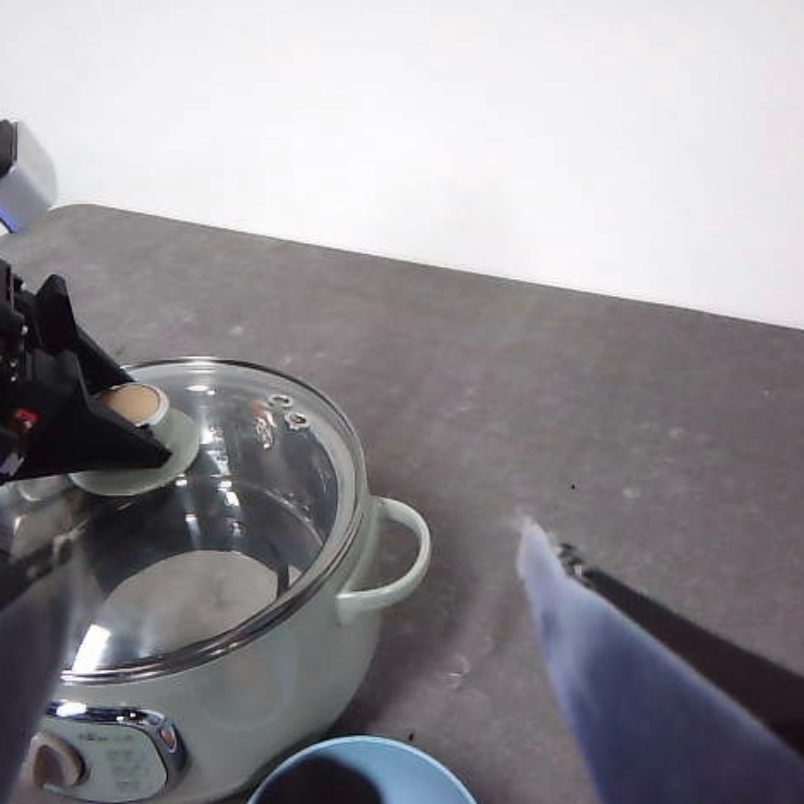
The plate at (x=362, y=780) sideways from the fingers: how far?
[1] 1.1 inches to the left
[2] 1.1 inches to the right
2
Where is the steamer at (x=278, y=671) left-right relative to the gripper fingers, and how far?
0.5 inches to the left
how far till the fingertips are even with the steamer at (x=278, y=671)
[1] 7.1 inches
[2] 2.1 inches
[3] 4.8 inches
[4] 3.2 inches
1
